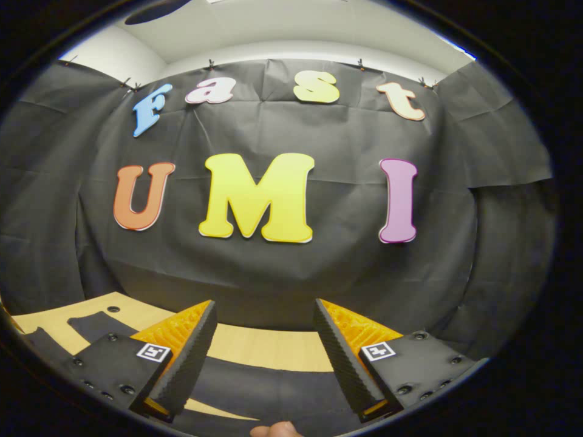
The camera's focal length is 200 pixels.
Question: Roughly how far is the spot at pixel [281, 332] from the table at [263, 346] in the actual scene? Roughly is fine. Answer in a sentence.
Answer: Measured point to point, the spot at pixel [281, 332] and the table at [263, 346] are 11 centimetres apart.

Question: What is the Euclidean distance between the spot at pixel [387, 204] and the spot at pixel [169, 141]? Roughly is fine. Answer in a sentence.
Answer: The vector from the spot at pixel [387, 204] to the spot at pixel [169, 141] has a length of 83 centimetres.

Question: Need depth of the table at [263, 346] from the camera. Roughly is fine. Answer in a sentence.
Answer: The distance between the lens and the table at [263, 346] is 45 centimetres.

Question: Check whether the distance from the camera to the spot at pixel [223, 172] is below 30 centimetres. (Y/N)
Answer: N

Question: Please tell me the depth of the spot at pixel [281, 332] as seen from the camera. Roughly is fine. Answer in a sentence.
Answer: From where the picture was taken, the spot at pixel [281, 332] is about 55 centimetres away.

